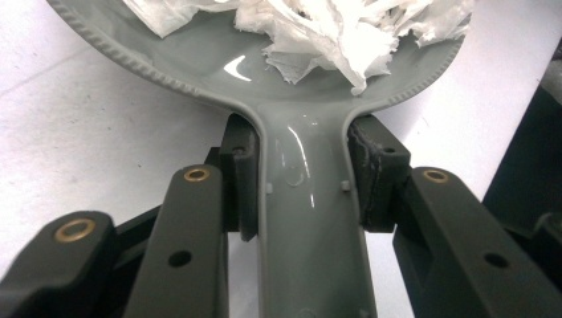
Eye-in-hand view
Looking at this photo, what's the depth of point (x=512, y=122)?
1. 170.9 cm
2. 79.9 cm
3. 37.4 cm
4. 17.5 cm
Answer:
4
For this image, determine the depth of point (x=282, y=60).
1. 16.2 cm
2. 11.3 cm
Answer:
2
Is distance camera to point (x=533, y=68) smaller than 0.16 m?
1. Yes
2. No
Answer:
2
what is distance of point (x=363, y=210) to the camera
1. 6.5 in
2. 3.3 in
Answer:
2
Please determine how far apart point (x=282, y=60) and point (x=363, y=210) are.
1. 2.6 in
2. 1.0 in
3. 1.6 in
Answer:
1
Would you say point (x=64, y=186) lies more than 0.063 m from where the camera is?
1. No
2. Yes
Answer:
2
